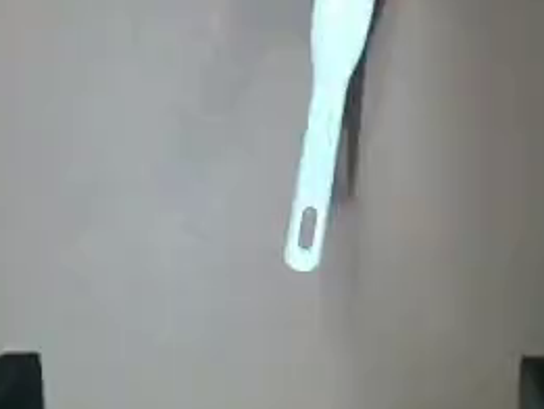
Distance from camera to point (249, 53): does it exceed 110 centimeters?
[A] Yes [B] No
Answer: B
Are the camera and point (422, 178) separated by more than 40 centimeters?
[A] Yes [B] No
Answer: A
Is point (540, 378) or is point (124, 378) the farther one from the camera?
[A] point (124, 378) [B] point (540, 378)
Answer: A
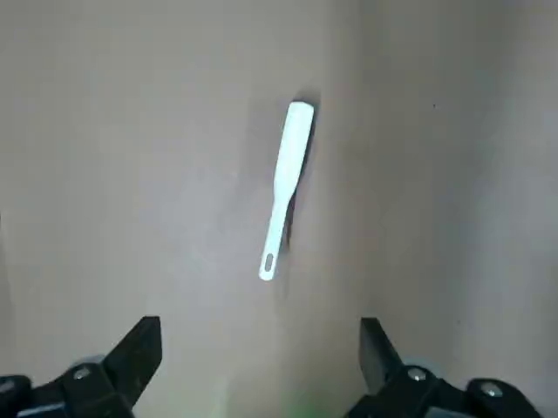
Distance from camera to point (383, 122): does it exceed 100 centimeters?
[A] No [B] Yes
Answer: A
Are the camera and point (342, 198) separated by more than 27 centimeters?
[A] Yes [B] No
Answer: A
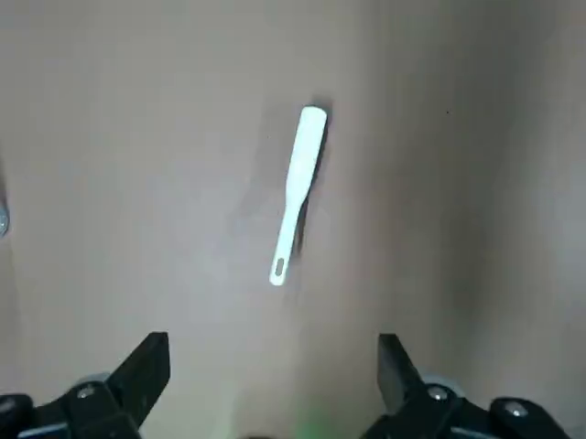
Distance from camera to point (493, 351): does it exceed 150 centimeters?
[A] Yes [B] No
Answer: B
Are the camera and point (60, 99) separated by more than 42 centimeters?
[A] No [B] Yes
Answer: B
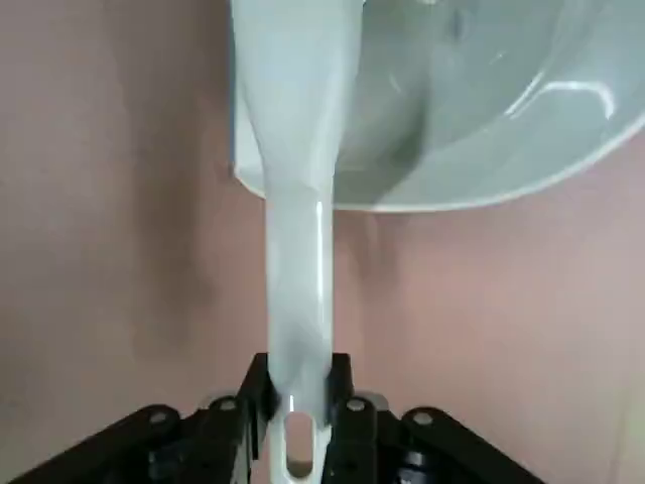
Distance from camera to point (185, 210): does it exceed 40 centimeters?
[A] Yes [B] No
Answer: B
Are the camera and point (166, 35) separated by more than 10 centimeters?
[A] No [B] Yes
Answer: B
